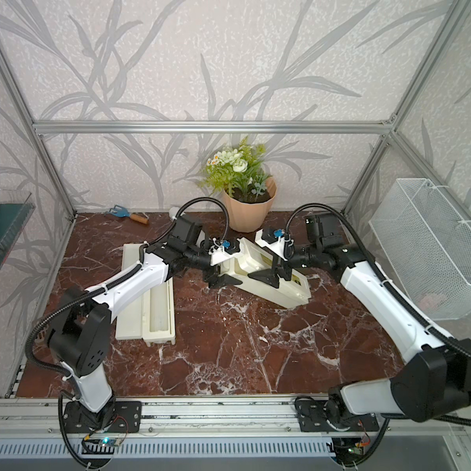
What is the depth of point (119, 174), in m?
1.134
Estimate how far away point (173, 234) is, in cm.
68.8
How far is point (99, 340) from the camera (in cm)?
46.9
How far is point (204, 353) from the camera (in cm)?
85.9
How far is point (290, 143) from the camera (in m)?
1.038
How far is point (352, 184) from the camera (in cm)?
117.2
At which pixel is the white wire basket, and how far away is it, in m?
(442, 264), 0.645 m
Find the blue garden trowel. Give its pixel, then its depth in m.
(116, 210), 1.244 m
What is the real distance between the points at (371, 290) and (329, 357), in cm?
44.0
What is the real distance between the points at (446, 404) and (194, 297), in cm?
66.7
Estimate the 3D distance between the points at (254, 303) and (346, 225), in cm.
45.0
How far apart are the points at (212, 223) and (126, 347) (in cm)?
56.5
